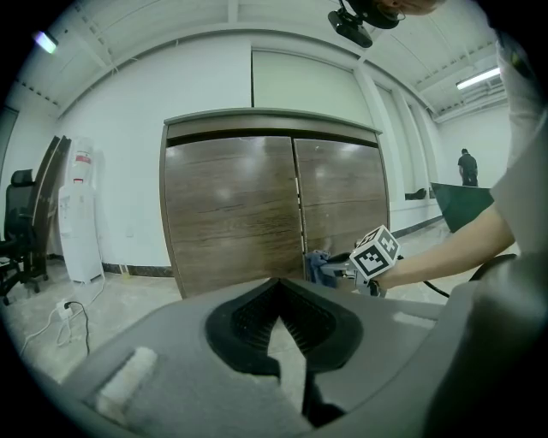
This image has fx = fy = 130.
Report the depth value at the point at (243, 198).
A: 12.6 inches
B: 24.2 inches
A
Report the depth value at the cloth located at (318, 266).
A: 22.2 inches
B: 13.1 inches
B
Report the depth value at the point at (338, 186).
A: 37.7 inches
B: 14.4 inches
C: 23.3 inches
B
Report the depth value at the point at (275, 233).
A: 22.4 inches
B: 13.4 inches
B
Report the depth value at the point at (379, 264).
A: 16.7 inches
B: 11.2 inches
C: 7.6 inches
C
Report the depth value at the point at (375, 244).
A: 7.7 inches
B: 4.8 inches
A
Tell me the distance from the camera to the point at (321, 235).
A: 14.3 inches
B: 3.3 inches
C: 5.3 inches
D: 8.7 inches
A
